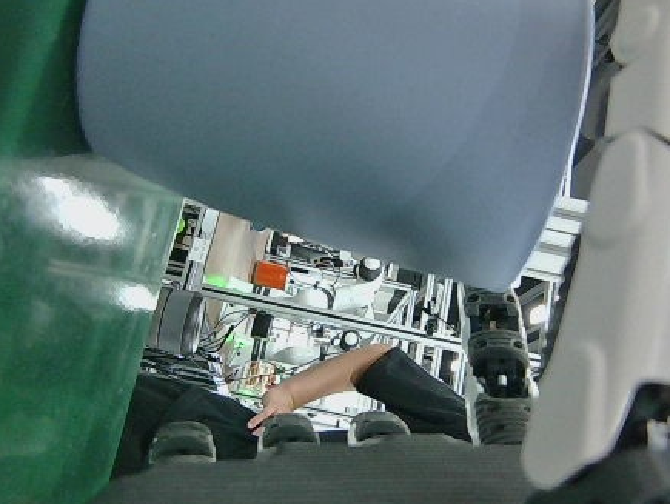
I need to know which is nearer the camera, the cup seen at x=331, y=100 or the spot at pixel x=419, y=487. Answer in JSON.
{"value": "spot at pixel x=419, y=487"}
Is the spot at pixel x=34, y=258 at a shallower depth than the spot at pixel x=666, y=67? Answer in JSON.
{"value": false}
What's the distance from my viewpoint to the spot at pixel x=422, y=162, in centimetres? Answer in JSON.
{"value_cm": 14.2}
